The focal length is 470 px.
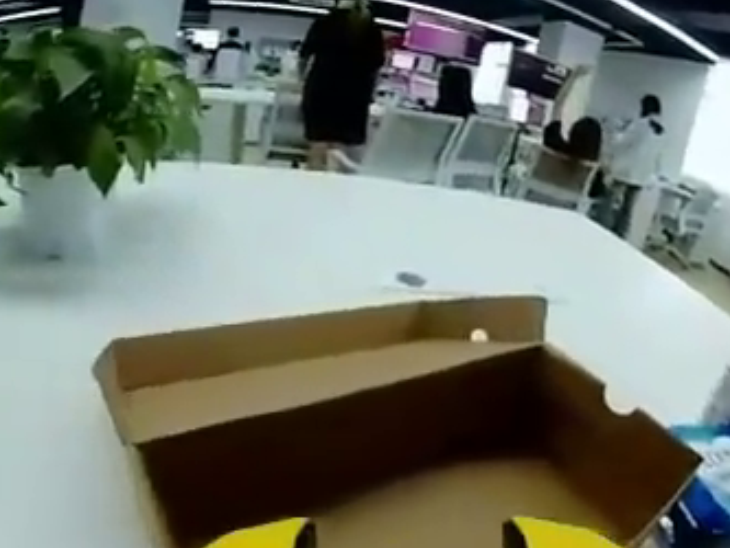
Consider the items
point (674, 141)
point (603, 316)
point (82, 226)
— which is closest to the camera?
point (82, 226)

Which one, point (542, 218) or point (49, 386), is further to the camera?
point (542, 218)

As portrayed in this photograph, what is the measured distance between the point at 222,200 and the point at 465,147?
206.8cm

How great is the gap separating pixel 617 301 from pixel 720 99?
564.9 centimetres

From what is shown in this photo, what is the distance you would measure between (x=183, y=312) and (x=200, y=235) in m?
0.216

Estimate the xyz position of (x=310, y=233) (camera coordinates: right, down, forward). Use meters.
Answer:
(-0.085, -0.063, 0.712)

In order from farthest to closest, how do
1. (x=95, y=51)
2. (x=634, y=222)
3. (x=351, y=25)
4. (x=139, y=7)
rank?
1. (x=139, y=7)
2. (x=634, y=222)
3. (x=351, y=25)
4. (x=95, y=51)

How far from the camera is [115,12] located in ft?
13.534

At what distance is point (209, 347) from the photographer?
35.5 centimetres

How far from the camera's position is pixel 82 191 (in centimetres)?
49.0

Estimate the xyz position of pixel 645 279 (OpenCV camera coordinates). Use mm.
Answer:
(557, 0, 805)

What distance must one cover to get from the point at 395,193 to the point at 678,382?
0.711 metres

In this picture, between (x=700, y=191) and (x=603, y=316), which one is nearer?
(x=603, y=316)

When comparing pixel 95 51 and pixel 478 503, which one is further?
pixel 95 51

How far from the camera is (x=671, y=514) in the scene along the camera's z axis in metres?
0.256

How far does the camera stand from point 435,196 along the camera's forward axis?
42.06 inches

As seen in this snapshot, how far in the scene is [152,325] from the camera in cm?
42.1

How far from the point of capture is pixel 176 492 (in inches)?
8.45

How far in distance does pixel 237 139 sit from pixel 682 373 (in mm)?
3138

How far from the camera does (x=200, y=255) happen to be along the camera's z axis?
0.582 metres

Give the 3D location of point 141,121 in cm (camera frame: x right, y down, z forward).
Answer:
(-28.4, -19.5, 51.5)

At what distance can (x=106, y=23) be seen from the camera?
413.1 centimetres

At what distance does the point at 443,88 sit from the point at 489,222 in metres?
2.155
